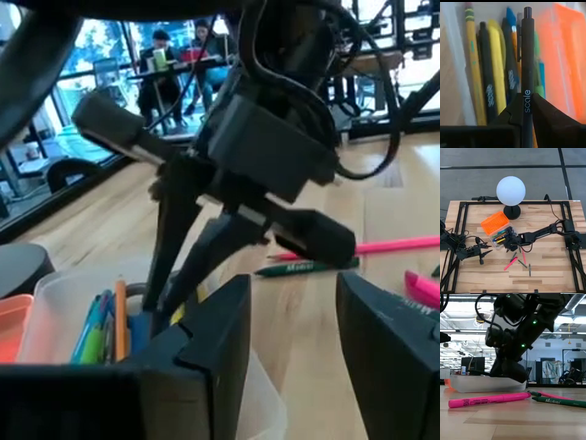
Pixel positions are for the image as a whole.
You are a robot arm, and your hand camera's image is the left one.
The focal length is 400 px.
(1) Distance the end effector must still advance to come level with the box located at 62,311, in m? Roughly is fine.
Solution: 0.18m
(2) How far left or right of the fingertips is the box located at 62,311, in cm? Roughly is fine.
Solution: 17cm left
